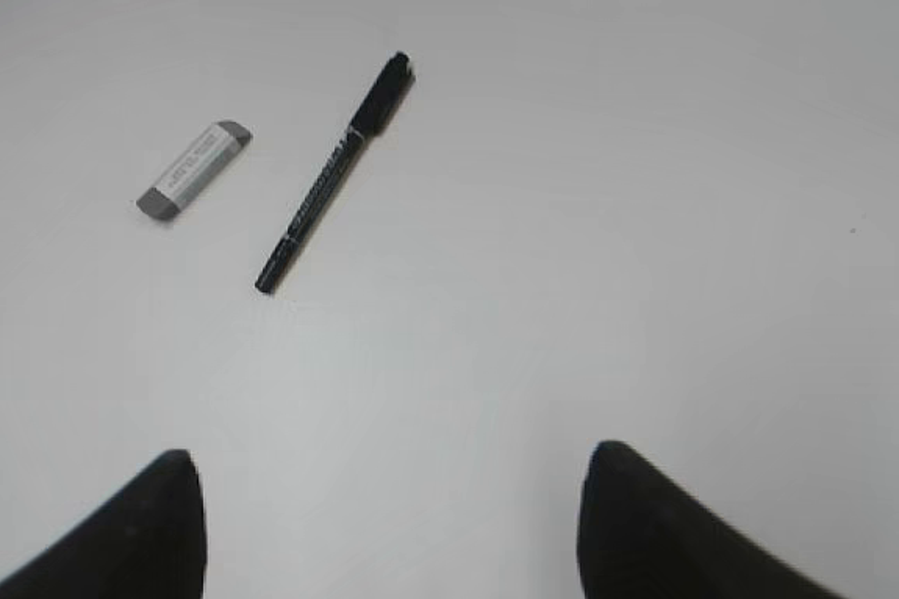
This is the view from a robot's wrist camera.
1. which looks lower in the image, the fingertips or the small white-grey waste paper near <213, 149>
the fingertips
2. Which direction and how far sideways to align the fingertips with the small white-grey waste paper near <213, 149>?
8.2 centimeters left
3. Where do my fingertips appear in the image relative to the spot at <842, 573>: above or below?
above
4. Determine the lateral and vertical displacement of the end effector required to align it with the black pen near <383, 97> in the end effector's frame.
0.1 centimeters right; 2.9 centimeters up
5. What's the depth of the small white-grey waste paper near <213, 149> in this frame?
approx. 37.3 centimeters
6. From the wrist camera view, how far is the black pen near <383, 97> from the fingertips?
approx. 29.1 centimeters
